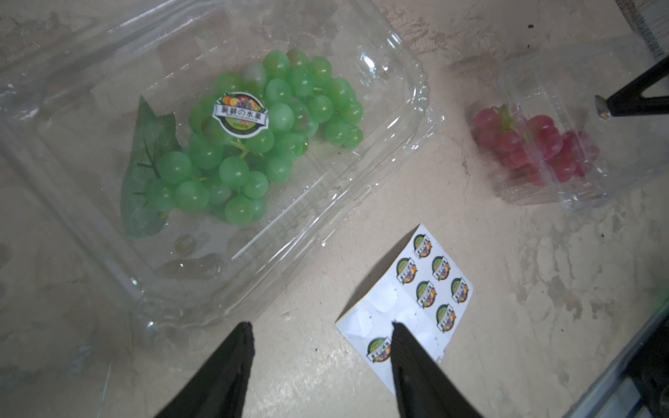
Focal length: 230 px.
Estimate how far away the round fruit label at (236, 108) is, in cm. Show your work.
Physical size ≈ 2.2 cm
Endpoints: (225, 95), (257, 133)
Size in the image = √((257 − 225)² + (133 − 95)²) = 50 px
Distance from the camera = focal length × physical size ÷ size in the image = 230 × 2.2 ÷ 50 = 10.1 cm
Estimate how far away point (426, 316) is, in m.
0.197
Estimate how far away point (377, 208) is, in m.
0.211
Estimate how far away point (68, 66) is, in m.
0.175
